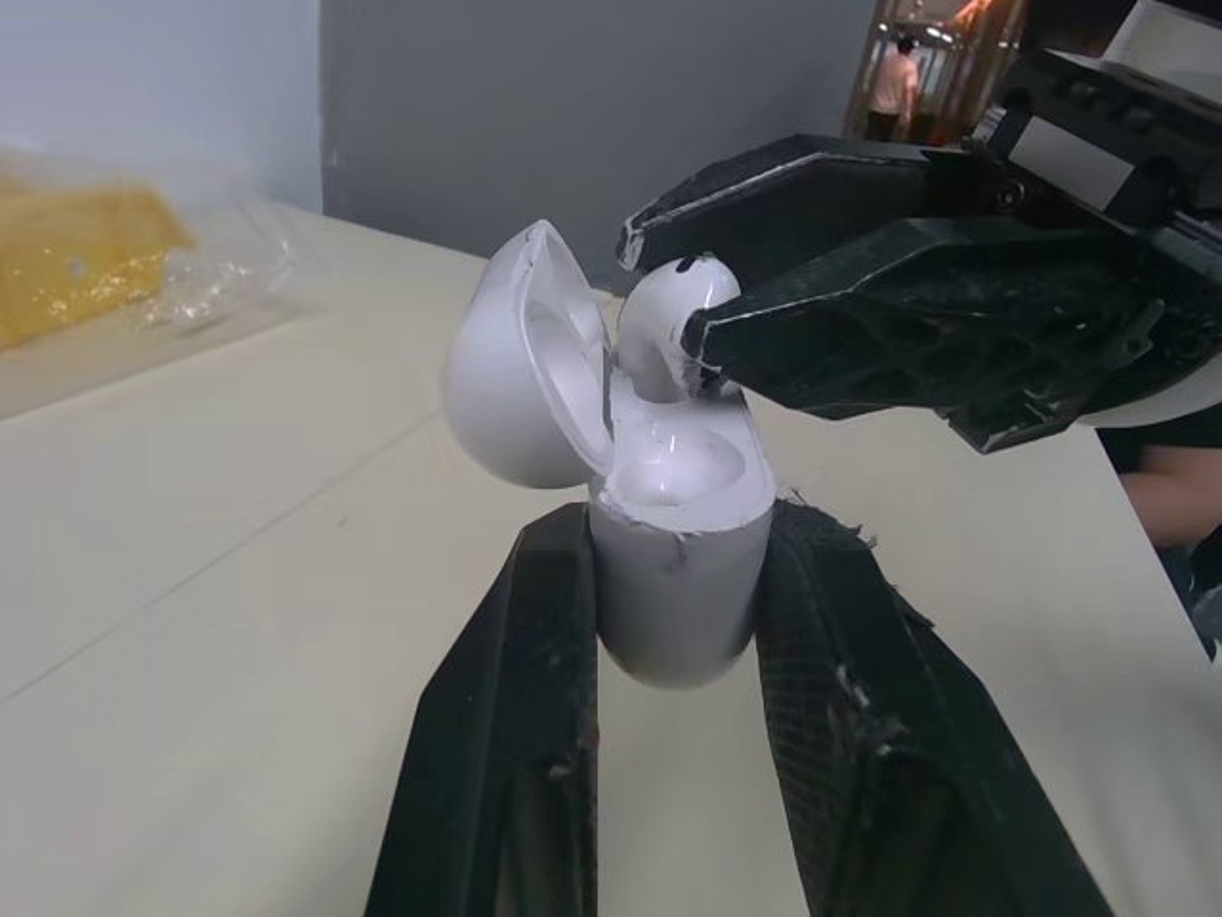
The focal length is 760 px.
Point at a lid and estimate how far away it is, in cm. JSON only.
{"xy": [531, 352], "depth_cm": 7.6}
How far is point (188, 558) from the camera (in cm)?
29.2
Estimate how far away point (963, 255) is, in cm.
9.3
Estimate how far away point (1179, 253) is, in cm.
10.4
